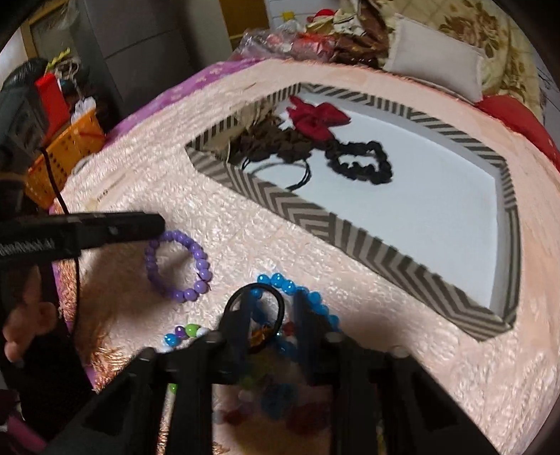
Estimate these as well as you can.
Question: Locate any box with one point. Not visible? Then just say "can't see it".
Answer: <315, 216>

